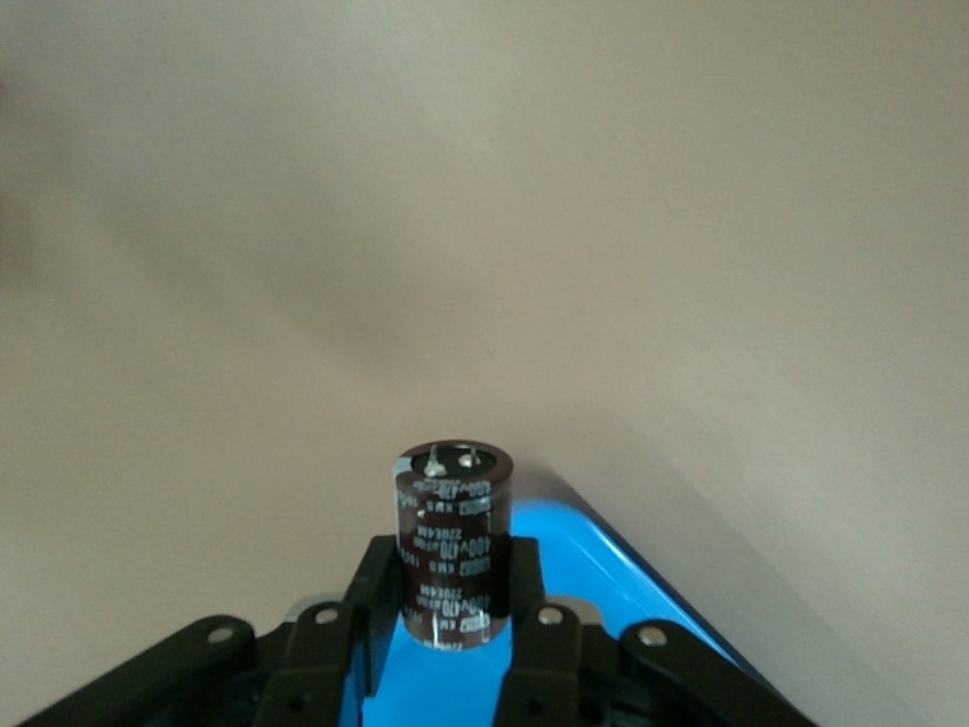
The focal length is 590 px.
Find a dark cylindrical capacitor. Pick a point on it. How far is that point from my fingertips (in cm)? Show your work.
Where the fingertips would meet: pixel (452, 591), depth ≈ 16.4 cm
Dark cylindrical capacitor: pixel (450, 530), depth ≈ 13.4 cm
Ahead = object depth − fingertip depth = 13.4 − 16.4 = -3.0 cm
Right of the fingertips ≈ 0.1 cm
Down from the fingertips ≈ -2.6 cm
Distance = √(ahead² + right² + down²) = √((-3.0)² + 0.1² + (-2.6)²) = 4.0 cm
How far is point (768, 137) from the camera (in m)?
0.266
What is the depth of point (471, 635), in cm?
14.1
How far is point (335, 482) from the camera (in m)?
0.316
